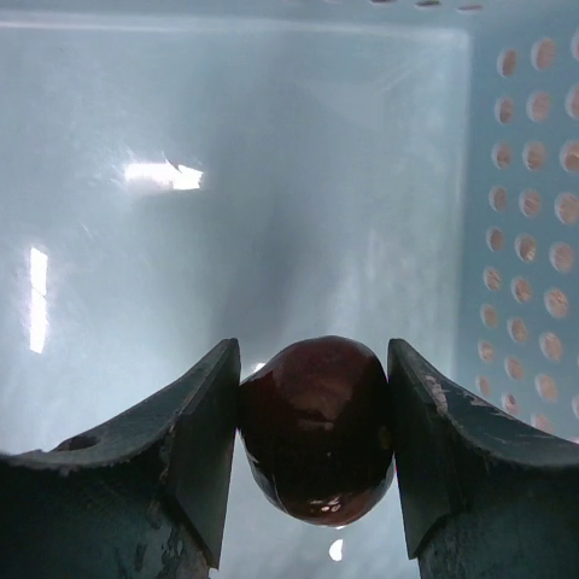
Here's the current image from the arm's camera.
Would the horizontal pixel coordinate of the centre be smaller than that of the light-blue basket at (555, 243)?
yes
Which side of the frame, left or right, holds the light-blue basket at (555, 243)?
right
